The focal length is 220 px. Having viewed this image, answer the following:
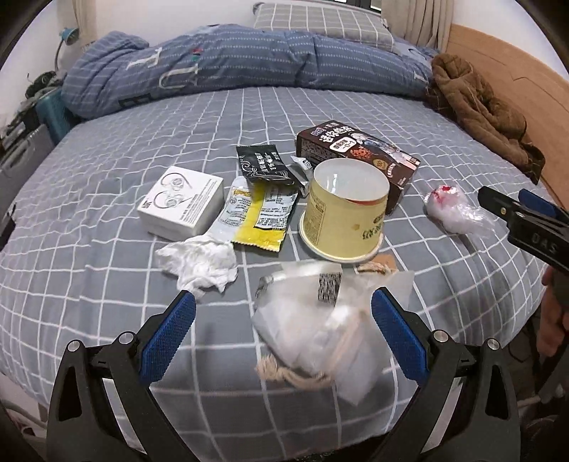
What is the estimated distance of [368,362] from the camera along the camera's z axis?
108mm

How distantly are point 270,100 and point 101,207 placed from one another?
500 mm

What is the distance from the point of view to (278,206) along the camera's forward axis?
9.24 inches

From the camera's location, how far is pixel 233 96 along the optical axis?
0.560m

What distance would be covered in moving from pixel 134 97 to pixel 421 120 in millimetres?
1021

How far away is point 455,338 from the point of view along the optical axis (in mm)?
139

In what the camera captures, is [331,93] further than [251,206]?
Yes

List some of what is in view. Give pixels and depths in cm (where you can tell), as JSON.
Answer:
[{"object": "wooden headboard", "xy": [515, 60]}, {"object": "bed", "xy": [142, 141], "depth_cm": 37.4}]

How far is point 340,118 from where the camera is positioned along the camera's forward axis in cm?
45.1

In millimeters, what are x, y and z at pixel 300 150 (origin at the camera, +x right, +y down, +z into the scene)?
(24, -111, 279)

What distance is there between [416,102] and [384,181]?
0.940 meters

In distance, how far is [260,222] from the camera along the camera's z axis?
22.3 cm

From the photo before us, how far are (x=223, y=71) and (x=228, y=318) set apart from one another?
0.728 meters

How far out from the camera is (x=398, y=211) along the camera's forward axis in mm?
244

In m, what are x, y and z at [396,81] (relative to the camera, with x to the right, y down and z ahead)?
(0.461, -0.615, 0.636)

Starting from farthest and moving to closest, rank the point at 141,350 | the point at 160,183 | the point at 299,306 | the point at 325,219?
1. the point at 160,183
2. the point at 325,219
3. the point at 299,306
4. the point at 141,350

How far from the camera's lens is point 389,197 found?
0.733ft

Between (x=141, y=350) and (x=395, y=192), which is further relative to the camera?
(x=395, y=192)
